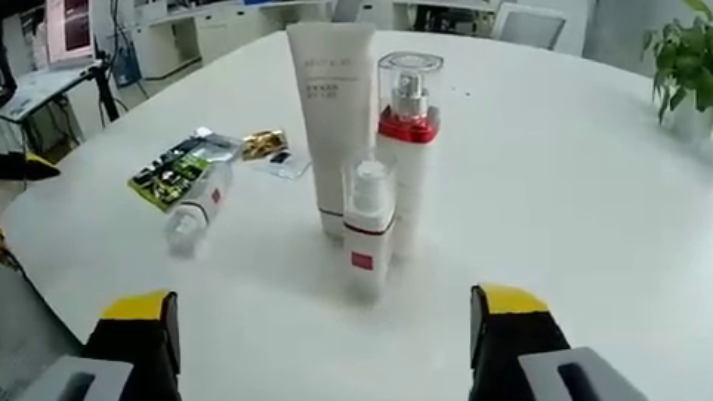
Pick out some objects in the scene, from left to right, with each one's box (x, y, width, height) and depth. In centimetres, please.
green black packet: [129, 127, 112, 86], 38.6 cm
gold foil packet: [241, 130, 47, 30], 44.1 cm
white squeeze tube: [287, 22, 87, 216], 20.4 cm
small white spray bottle: [343, 149, 53, 151], 17.1 cm
small white spray bottle: [377, 52, 67, 205], 19.1 cm
office chair: [491, 3, 76, 47], 96.8 cm

